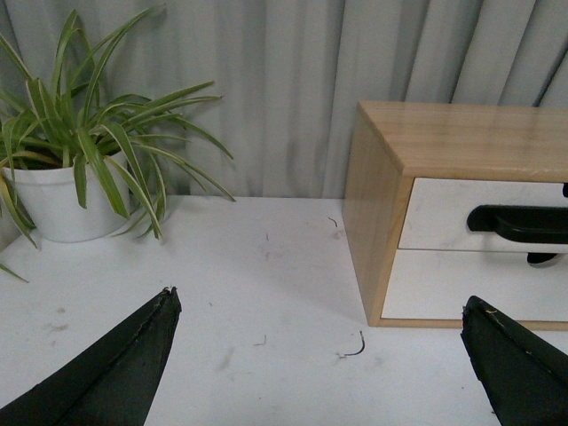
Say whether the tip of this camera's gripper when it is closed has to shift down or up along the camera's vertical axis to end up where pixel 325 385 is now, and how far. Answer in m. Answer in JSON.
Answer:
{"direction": "down", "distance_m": 0.150}

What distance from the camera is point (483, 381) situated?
3.57 inches

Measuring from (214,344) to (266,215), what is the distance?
11.37 inches

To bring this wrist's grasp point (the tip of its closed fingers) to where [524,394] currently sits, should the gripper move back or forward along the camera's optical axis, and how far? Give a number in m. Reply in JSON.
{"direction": "back", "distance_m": 0.024}

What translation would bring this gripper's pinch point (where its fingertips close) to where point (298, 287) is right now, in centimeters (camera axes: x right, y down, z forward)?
(1.1, 7.3, 38.4)

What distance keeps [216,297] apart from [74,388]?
0.41 metres

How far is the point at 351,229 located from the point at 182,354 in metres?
0.31

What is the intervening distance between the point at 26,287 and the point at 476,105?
0.70 meters

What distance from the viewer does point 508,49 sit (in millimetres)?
520

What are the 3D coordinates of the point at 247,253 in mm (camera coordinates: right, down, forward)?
(-56, 54, 546)

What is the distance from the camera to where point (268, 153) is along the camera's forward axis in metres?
0.65

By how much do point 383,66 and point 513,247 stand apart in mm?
337

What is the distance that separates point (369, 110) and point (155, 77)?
352 mm

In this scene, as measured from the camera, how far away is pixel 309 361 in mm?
384

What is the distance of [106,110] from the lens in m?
0.55

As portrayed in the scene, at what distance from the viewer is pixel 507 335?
82mm

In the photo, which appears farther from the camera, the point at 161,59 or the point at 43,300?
the point at 161,59

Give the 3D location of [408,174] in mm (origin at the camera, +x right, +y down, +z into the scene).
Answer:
(113, -40, 320)

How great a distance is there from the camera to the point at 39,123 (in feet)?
1.48

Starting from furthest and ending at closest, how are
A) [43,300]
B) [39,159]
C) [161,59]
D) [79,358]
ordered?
[161,59] > [39,159] > [43,300] > [79,358]

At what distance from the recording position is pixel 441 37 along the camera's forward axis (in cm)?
53.0

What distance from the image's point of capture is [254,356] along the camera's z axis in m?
0.39

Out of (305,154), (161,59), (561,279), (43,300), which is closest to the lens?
(561,279)

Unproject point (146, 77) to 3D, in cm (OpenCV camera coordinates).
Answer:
(-22.5, -23.1, 57.8)

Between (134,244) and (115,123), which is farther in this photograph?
(134,244)

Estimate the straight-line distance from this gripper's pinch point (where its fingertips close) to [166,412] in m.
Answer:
0.30

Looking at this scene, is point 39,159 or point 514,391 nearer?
point 514,391
